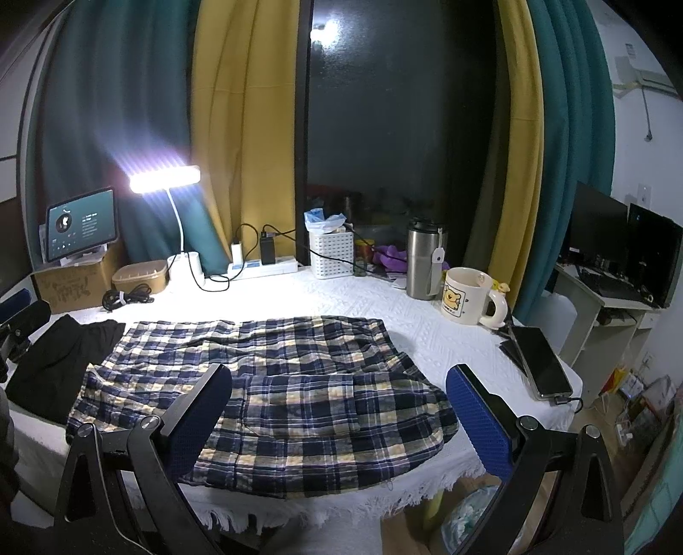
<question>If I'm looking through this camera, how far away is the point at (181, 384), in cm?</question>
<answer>27.6</answer>
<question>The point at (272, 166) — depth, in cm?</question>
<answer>56.4</answer>
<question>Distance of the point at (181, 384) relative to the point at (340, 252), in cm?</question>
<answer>45.0</answer>
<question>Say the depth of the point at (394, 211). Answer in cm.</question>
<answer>72.3</answer>
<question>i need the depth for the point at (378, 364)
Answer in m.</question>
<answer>0.318</answer>
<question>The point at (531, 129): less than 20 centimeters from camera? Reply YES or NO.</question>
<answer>NO</answer>
